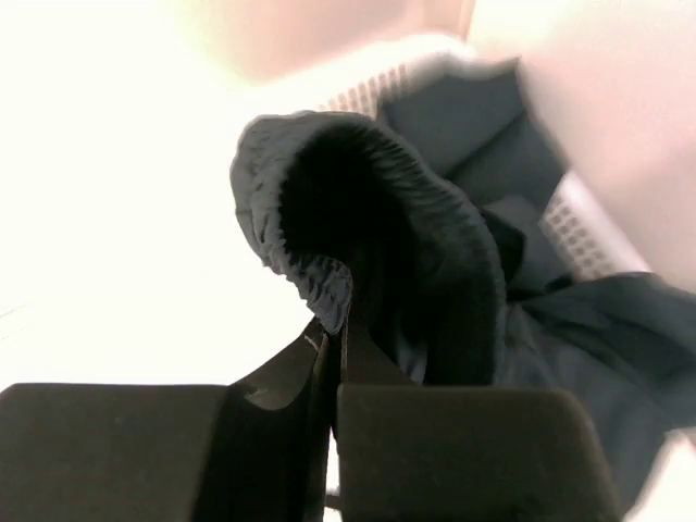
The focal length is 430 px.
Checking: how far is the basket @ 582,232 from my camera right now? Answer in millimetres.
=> The depth is 362 mm.
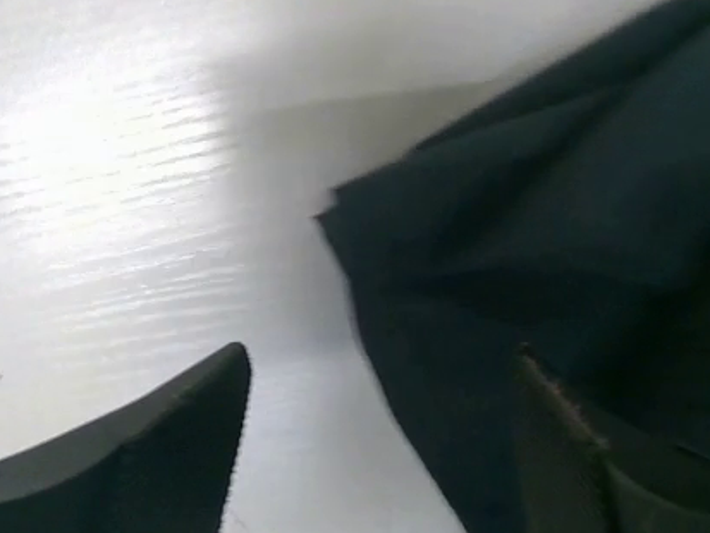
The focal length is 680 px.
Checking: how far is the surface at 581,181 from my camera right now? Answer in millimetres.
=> The depth is 189 mm.
